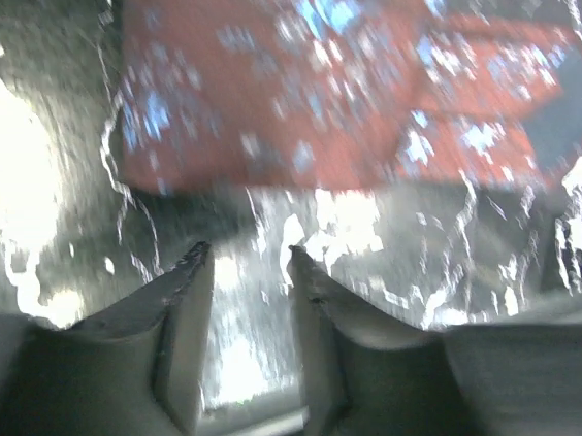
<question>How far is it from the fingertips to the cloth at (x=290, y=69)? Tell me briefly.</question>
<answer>About 2.9 in straight-line.</answer>
